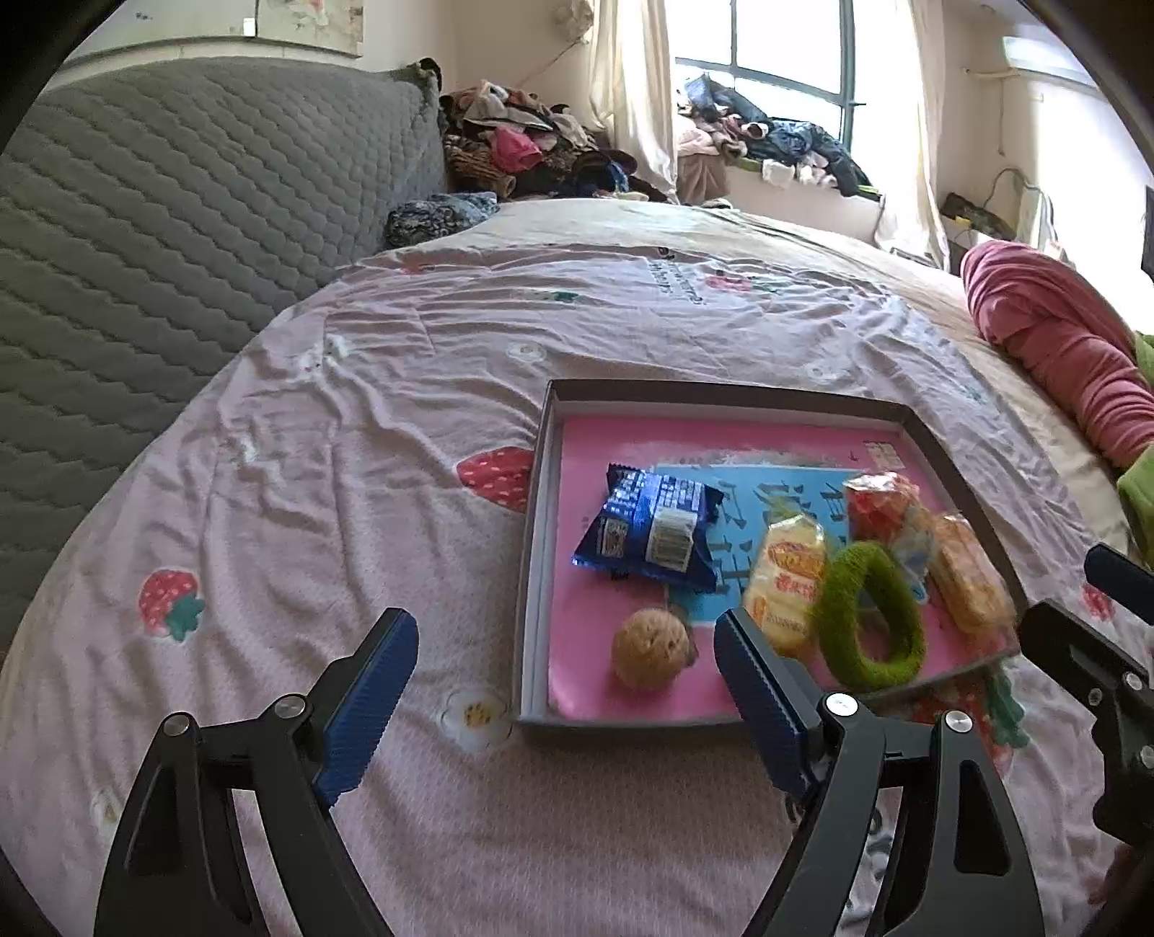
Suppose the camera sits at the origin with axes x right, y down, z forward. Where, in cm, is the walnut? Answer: (3.4, 6.3, 17.1)
